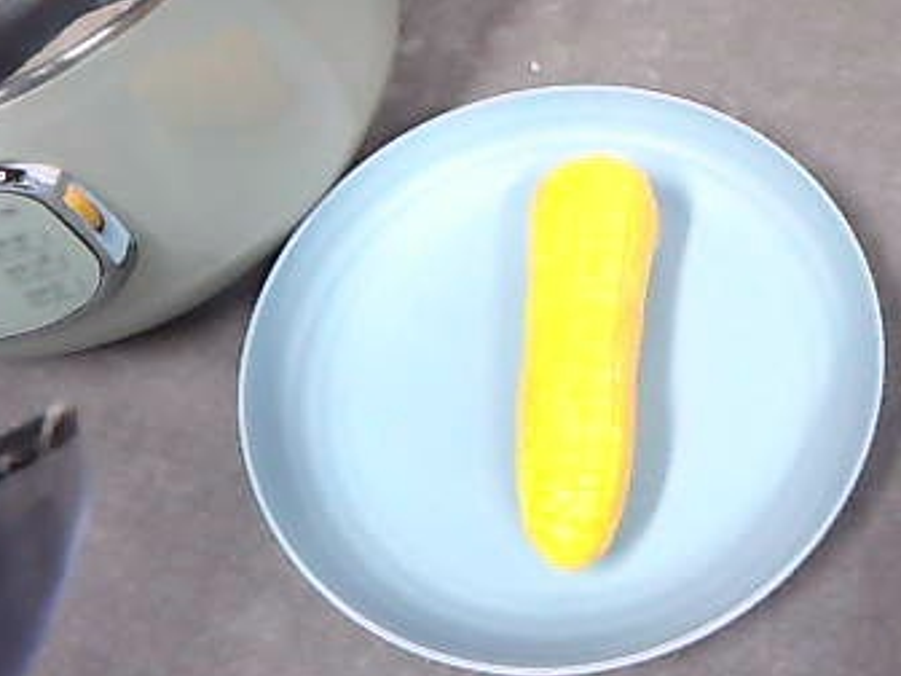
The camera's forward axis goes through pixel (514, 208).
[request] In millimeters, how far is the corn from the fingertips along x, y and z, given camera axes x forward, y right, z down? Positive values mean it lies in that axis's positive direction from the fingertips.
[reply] (243, 24, -24)
